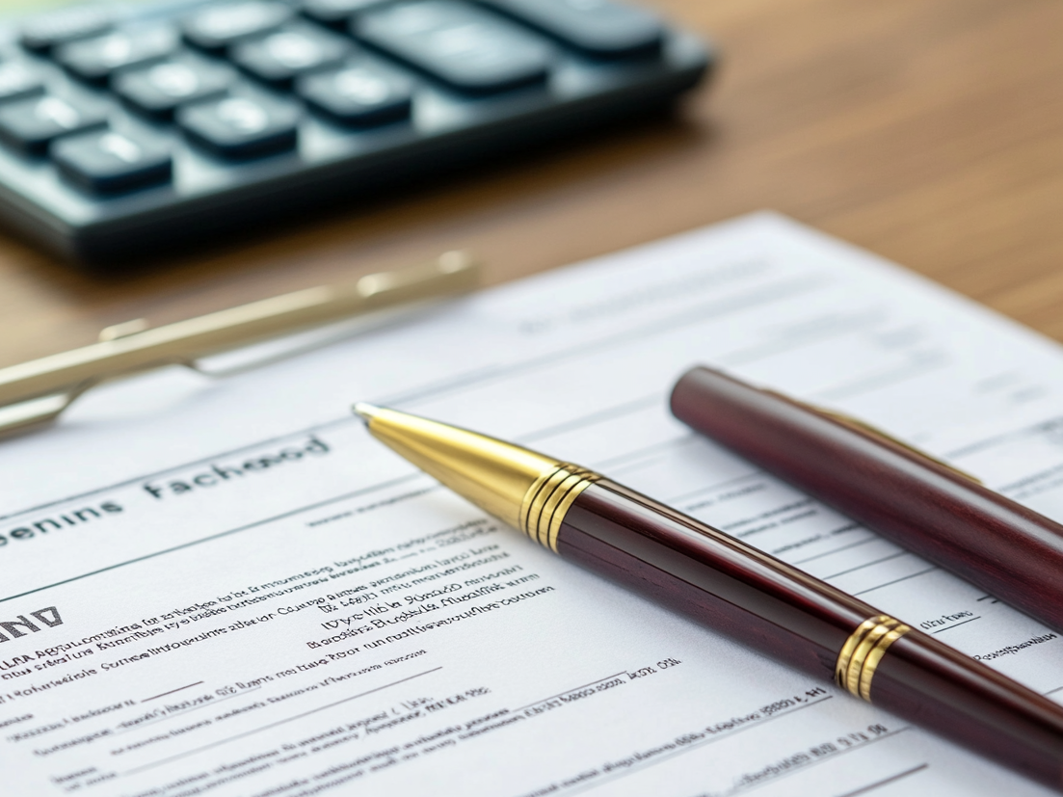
Operator: Between the gray calculator key at 42,121 and the gold trim ring at 866,652, which is nearer the lens?
Robot: gold trim ring
